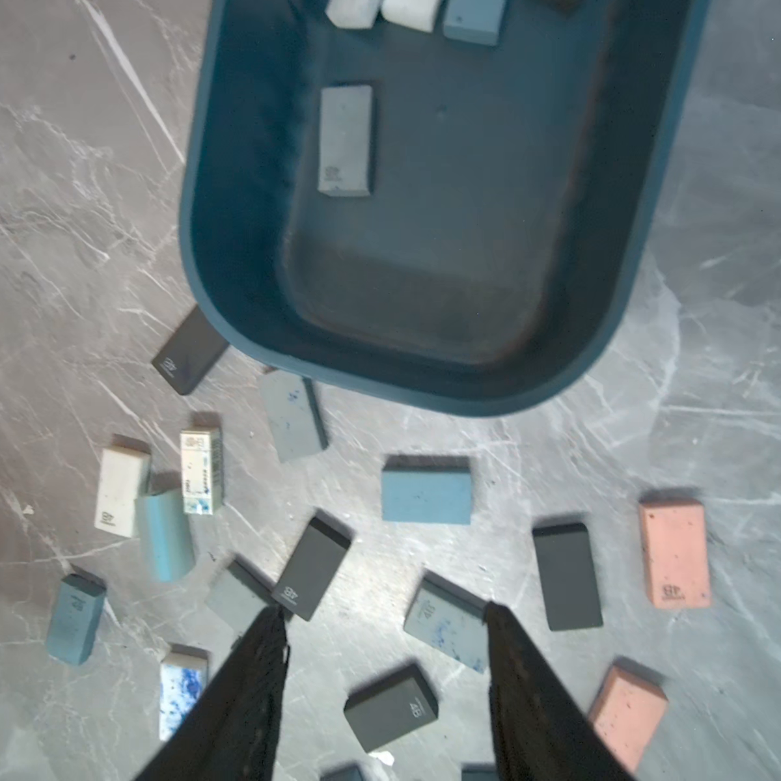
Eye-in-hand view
How broad is the grey eraser at (345, 138)?
Answer:
25 mm
How far away from the viewer does the black eraser at (391, 707) sit?
Answer:
227 mm
The black eraser at (391, 707), length end to end?
Answer:
49 mm
